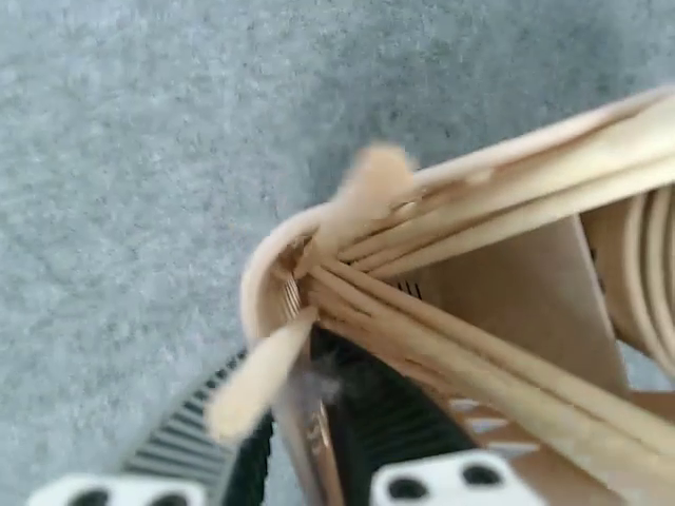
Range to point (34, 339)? Approximately 241mm
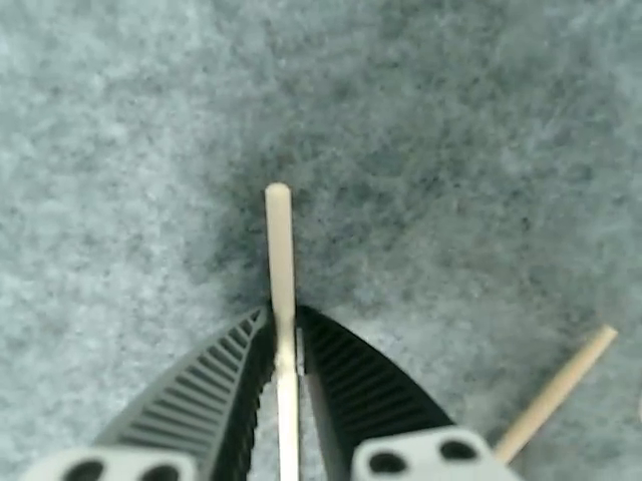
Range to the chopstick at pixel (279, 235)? Approximately 123mm
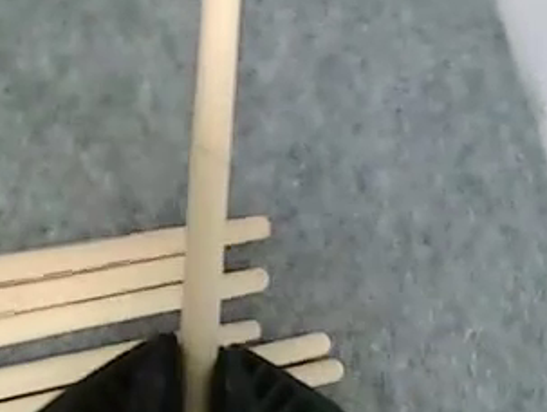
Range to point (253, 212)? Approximately 218mm
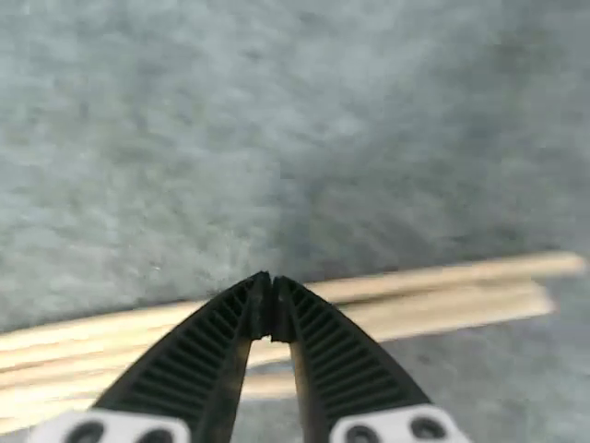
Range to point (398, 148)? Approximately 138mm
